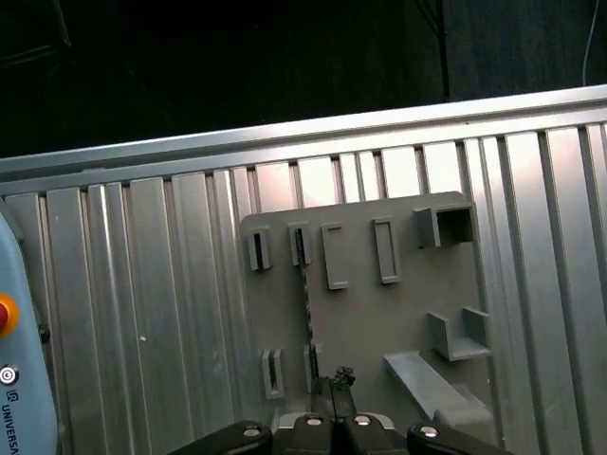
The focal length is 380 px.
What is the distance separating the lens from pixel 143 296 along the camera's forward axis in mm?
348

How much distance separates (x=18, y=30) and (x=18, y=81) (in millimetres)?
163

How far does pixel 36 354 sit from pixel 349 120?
1.112 ft

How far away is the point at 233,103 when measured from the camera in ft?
3.898

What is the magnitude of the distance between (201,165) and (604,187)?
1.259 ft

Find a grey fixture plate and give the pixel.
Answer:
[407,313]

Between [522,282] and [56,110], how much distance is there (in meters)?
1.384

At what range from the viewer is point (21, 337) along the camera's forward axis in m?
0.307

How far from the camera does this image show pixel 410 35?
1.194m

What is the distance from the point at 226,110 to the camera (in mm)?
1187

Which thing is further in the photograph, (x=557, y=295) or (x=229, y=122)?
(x=229, y=122)

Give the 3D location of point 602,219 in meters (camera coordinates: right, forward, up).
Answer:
(0.286, 0.353, 0.012)

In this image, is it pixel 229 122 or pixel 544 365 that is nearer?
pixel 544 365

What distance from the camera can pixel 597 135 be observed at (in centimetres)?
35.6

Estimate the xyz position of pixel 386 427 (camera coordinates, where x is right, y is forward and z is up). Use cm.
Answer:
(2.6, 11.7, -6.1)

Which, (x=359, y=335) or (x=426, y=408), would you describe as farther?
(x=359, y=335)

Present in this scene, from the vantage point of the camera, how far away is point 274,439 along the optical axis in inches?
4.39

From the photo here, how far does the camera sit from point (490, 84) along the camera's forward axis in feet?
3.880
